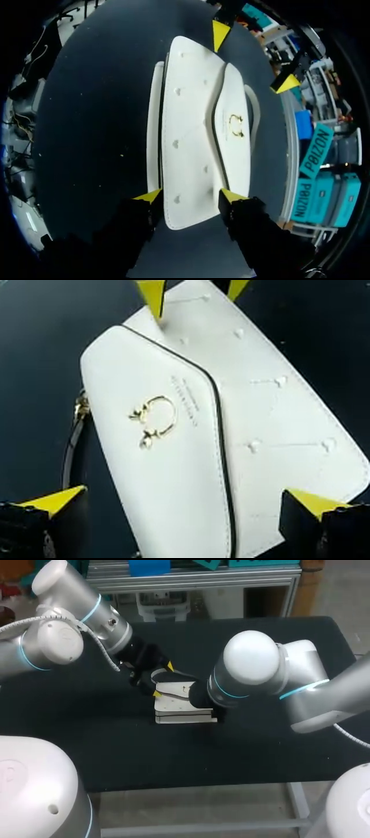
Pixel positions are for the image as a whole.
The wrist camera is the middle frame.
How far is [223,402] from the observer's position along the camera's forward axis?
0.17 metres

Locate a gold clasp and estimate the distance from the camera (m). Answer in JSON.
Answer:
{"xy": [154, 421], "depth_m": 0.180}

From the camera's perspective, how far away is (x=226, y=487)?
148 mm

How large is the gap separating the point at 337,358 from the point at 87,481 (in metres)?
0.25

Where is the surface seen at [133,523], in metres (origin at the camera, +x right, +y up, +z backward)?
(-0.033, -0.067, -0.168)

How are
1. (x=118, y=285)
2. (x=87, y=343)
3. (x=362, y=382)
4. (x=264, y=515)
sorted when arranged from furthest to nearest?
(x=118, y=285) → (x=87, y=343) → (x=362, y=382) → (x=264, y=515)

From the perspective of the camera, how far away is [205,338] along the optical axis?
193 mm

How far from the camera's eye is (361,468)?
4.87 inches

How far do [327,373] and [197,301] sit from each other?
0.12 meters

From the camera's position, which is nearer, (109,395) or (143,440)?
(143,440)

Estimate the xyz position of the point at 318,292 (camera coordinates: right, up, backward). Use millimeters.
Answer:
(138, 128, -241)

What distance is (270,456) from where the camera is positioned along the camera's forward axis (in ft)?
0.48

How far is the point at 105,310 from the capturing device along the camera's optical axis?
0.33 meters

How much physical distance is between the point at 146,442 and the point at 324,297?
22.3 centimetres

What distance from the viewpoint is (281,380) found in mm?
161

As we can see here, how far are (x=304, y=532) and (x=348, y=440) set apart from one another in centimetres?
6.8

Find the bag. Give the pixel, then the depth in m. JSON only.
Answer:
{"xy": [212, 440], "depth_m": 0.160}

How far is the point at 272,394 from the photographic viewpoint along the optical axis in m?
0.16

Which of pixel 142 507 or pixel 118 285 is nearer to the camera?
pixel 142 507
